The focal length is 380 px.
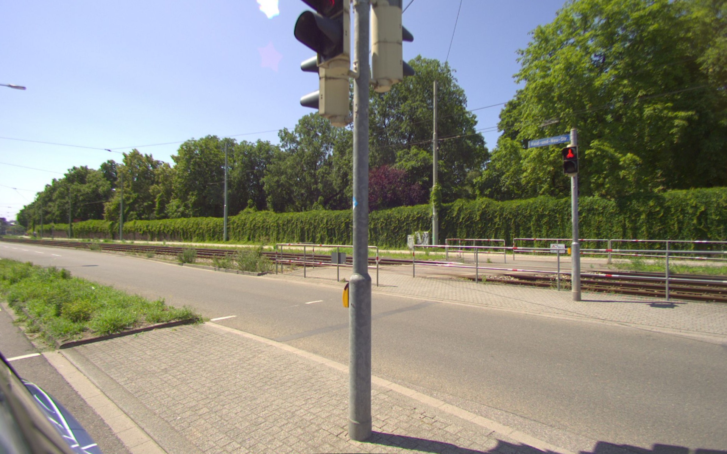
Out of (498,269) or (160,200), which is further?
(160,200)

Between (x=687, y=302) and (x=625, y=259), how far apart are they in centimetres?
890

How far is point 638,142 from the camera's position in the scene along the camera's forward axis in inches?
763

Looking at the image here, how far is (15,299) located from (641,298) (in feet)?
41.3

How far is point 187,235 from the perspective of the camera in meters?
46.5

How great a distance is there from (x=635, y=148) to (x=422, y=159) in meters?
12.6

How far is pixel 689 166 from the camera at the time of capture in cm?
2032

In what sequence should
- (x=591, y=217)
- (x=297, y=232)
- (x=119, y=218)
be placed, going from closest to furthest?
(x=591, y=217), (x=297, y=232), (x=119, y=218)

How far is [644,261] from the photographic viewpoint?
13.7 meters

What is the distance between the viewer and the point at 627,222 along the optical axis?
57.3ft

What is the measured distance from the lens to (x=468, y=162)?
1471 inches

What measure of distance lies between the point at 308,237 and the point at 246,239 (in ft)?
28.9

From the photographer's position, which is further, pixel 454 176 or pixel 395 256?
pixel 454 176

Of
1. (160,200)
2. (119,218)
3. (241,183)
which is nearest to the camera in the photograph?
(241,183)

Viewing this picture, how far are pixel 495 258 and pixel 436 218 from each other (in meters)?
5.98

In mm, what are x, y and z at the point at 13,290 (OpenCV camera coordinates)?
(-7658, 1399, 8394)

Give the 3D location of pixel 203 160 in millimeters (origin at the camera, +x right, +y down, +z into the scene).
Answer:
(-21679, -8944, 53232)

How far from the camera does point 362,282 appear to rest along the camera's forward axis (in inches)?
420

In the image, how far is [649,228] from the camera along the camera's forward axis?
1702 centimetres

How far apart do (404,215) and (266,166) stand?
3202cm

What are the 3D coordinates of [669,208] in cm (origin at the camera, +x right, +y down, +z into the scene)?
(1371, -74, 1664)

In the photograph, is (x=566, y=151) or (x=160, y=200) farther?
(x=160, y=200)

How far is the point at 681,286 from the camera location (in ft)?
30.9
